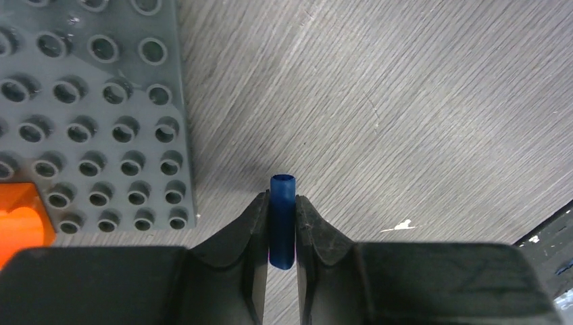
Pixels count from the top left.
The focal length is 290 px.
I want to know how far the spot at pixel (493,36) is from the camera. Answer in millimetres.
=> About 130 millimetres.
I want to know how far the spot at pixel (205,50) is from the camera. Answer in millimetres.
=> About 115 millimetres.
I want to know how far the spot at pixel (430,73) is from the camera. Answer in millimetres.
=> About 135 millimetres.
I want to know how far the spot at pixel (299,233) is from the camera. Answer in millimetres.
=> About 98 millimetres.
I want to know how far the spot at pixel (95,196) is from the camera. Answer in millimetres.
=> About 134 millimetres.
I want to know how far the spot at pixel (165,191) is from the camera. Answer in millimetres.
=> About 135 millimetres.
